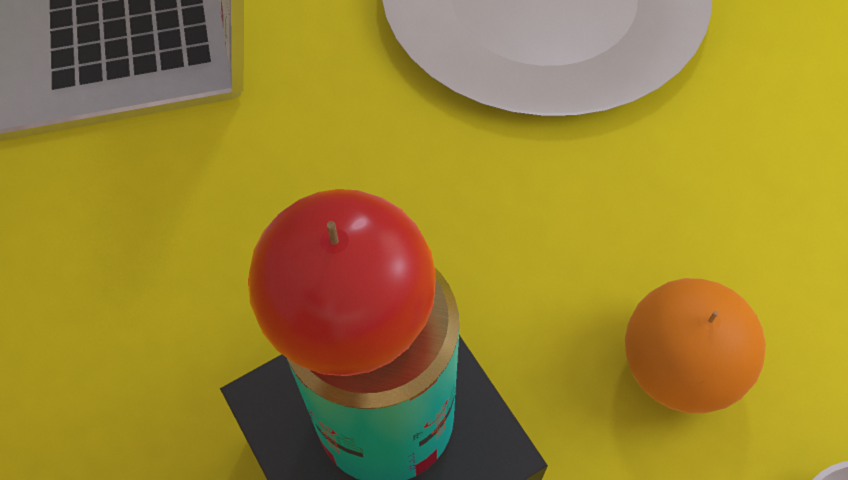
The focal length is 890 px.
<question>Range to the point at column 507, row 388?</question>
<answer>approximately 20.7 inches</answer>
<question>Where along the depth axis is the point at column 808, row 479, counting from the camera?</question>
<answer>approximately 19.6 inches</answer>
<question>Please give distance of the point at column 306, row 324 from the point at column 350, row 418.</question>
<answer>approximately 2.6 inches</answer>
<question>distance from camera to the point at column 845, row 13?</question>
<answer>approximately 26.1 inches</answer>
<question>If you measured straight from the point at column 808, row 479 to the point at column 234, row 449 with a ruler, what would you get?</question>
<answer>approximately 12.8 inches</answer>
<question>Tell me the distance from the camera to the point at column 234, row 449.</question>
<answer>approximately 20.1 inches</answer>
